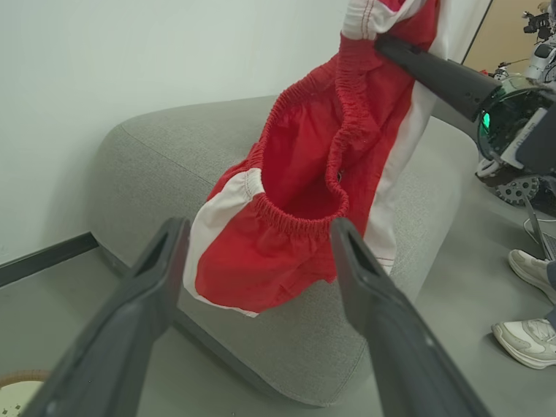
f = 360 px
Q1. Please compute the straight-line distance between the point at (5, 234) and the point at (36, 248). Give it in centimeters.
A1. 7.7 cm

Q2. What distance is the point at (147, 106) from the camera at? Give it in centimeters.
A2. 71.6 cm

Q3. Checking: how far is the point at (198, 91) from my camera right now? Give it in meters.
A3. 0.809 m

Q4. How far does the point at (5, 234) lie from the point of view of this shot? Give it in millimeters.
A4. 589 mm

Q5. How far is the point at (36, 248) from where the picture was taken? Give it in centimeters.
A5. 65.7 cm

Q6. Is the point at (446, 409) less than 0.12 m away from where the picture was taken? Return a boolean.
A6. true

